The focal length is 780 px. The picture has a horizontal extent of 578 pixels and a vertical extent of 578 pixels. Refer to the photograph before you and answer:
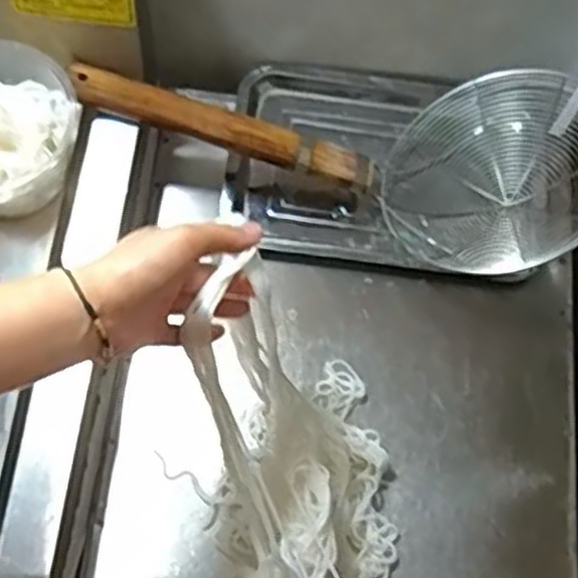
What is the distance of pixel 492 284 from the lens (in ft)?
2.424

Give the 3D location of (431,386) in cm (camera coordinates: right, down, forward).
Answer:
(12.7, 8.8, 70.0)

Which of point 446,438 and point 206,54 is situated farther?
point 206,54

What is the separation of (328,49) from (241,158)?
13.4cm

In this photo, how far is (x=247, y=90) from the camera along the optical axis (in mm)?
795

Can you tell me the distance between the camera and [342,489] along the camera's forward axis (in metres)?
0.615

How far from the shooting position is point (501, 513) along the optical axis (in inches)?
25.68

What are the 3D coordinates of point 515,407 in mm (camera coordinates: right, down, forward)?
(198, 105, 690)

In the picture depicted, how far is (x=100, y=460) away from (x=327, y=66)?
0.435 meters

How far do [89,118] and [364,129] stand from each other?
27.0 cm

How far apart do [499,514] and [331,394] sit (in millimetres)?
173

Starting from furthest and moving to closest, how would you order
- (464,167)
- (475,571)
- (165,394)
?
(165,394) → (464,167) → (475,571)

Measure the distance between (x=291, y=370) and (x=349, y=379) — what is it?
2.05 inches

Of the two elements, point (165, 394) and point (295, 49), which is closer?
point (295, 49)

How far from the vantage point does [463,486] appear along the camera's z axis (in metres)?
0.657

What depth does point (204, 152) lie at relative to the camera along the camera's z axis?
0.791 meters

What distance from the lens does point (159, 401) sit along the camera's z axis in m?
0.924

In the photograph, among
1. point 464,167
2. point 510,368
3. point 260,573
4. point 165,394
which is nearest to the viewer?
point 260,573

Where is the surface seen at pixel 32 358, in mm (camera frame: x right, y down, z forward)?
(-129, 35, 388)

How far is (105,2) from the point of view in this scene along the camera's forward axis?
62.3 centimetres

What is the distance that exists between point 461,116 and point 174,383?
1.435 feet

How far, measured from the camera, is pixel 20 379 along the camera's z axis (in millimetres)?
390
